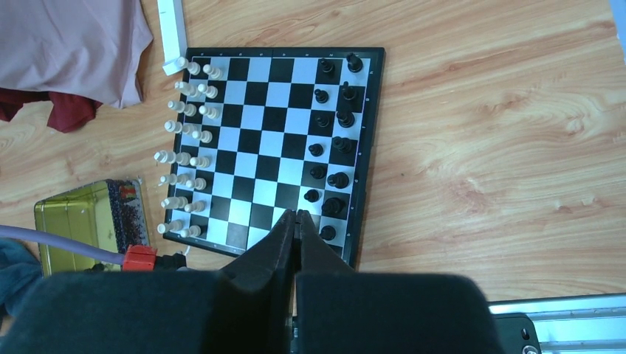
What's the distance to the spot at pixel [556, 245] from the camera position?
Answer:
~31.5 cm
Do you think the spot at pixel [597, 203] or the spot at pixel [271, 49] is closer to the camera?
Answer:
the spot at pixel [597, 203]
Depth of the spot at pixel [161, 63] from the viewer?
Answer:
~49.2 cm
How far does the camera sit from the spot at pixel [170, 278]?
Answer:
~3.3 cm
Determine the distance from the spot at pixel [161, 63] to the spot at pixel [597, 203].
Answer:
~58.0 cm
